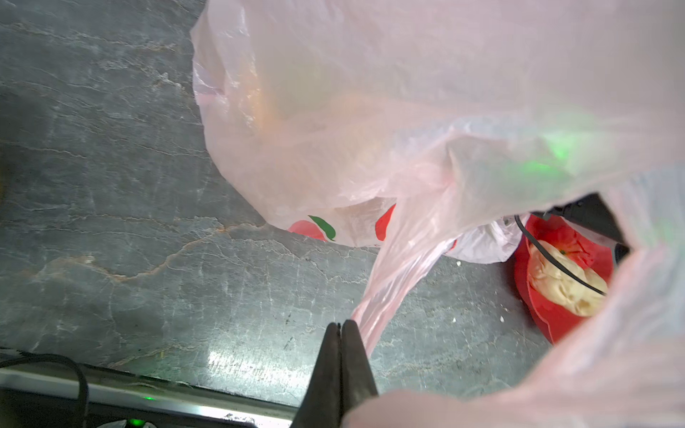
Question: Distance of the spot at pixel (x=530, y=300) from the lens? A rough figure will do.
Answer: 34cm

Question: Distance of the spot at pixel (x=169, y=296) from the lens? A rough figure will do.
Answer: 21cm

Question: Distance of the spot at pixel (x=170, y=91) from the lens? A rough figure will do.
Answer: 23cm

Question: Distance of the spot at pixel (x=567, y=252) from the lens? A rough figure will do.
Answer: 38cm

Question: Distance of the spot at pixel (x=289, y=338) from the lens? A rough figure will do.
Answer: 24cm

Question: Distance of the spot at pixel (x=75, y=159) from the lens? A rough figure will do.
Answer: 20cm

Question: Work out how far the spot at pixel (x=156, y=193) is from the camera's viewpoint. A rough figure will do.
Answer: 22cm

